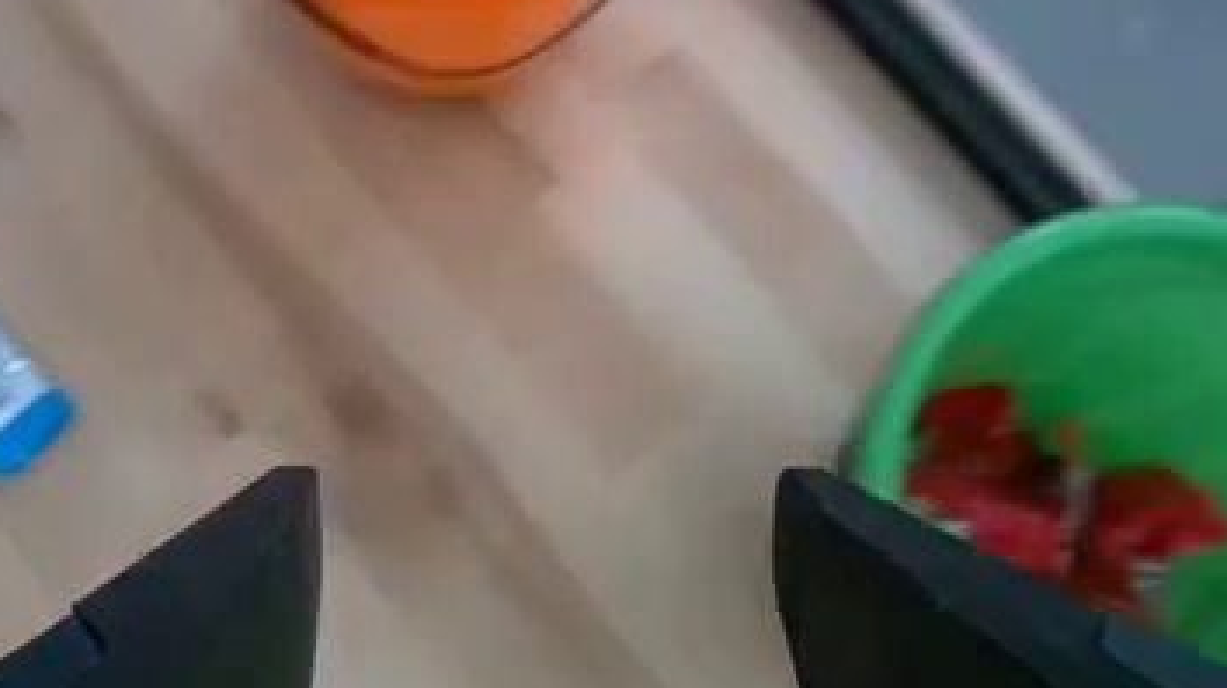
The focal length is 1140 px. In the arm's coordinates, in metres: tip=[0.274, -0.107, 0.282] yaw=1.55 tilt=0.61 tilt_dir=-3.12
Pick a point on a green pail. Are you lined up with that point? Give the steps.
Green pail: pixel (1204, 474)
Spot straight below the gripper: (525, 606)
Offset right in the picture ~ 0.210 m
Offset up in the picture ~ 0.039 m
Picture right, in the arm's axes = (cos(yaw), sin(yaw)) = (cos(1.55), sin(1.55)) = (0.021, 1.000)
Picture up, in the arm's axes = (-sin(yaw), cos(yaw)) = (-1.000, 0.021)
Move = offset right * picture right + offset up * picture up = 0.210 * (0.021, 1.000) + 0.039 * (-1.000, 0.021) = (-0.035, 0.211) m
New position = tip + move = (0.274, -0.107) + (-0.035, 0.211) = (0.239, 0.104) m
Length of the move = sqrt((-0.035)**2 + 0.211**2) = 0.214 m
Lined up (within 0.02 m)? 0.214 >= 0.02, so no
